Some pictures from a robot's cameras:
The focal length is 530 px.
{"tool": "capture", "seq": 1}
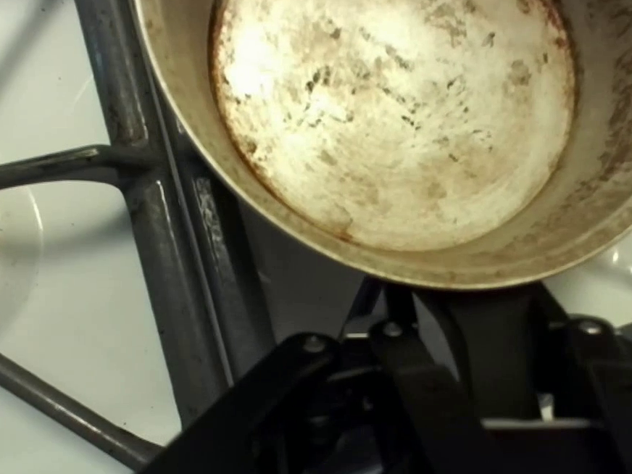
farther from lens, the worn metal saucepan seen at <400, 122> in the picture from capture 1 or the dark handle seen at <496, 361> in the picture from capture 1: the worn metal saucepan
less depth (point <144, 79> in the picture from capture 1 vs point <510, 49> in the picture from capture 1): point <510, 49> in the picture from capture 1
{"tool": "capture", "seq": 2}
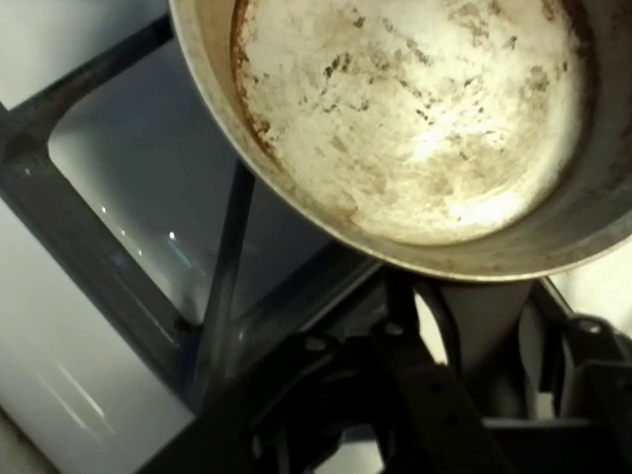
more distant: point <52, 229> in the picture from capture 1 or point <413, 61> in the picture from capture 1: point <52, 229> in the picture from capture 1
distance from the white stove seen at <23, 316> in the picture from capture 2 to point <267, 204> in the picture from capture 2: 3.7 inches
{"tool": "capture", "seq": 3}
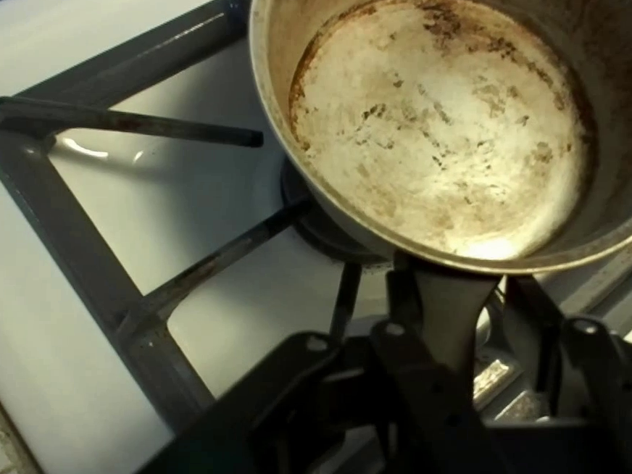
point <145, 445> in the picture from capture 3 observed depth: 8.4 inches
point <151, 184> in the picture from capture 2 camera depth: 8.7 inches
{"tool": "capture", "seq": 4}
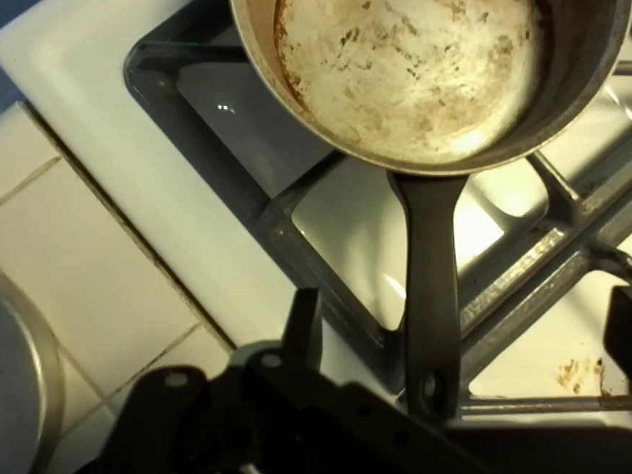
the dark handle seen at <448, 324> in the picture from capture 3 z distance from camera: 5.9 inches
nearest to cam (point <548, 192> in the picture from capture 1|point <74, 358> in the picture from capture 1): point <548, 192> in the picture from capture 1
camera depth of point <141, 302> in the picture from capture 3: 8.1 inches
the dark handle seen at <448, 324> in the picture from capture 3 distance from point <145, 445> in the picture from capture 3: 5.3 inches
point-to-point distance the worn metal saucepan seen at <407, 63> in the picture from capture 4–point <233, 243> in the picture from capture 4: 4.9 inches
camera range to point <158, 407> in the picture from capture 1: 8.6 inches
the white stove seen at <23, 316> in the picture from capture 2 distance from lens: 7.7 inches
